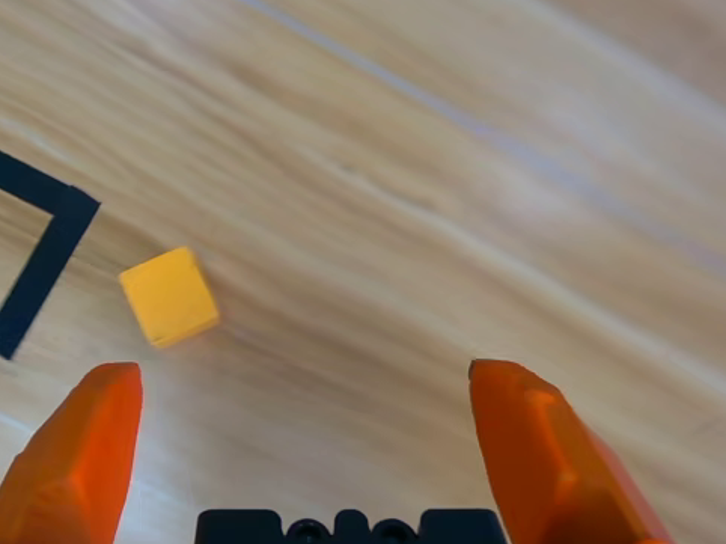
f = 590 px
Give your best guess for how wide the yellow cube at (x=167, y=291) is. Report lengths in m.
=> Approximately 0.039 metres.
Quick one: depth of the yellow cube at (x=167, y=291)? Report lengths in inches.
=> Approximately 11.8 inches.
